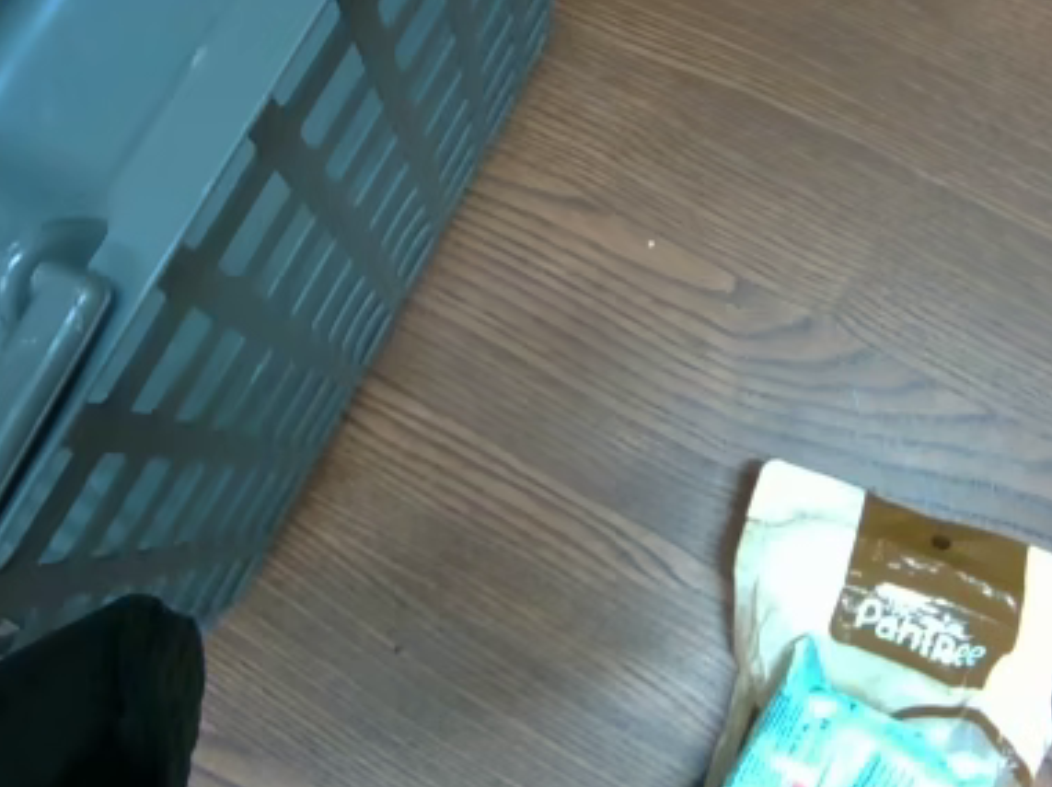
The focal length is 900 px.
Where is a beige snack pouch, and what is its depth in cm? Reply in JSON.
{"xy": [895, 597], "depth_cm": 35.7}
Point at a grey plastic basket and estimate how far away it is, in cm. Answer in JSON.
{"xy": [133, 59], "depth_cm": 42.8}
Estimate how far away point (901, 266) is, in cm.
42.6
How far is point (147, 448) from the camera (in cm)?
22.9
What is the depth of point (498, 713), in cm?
38.3
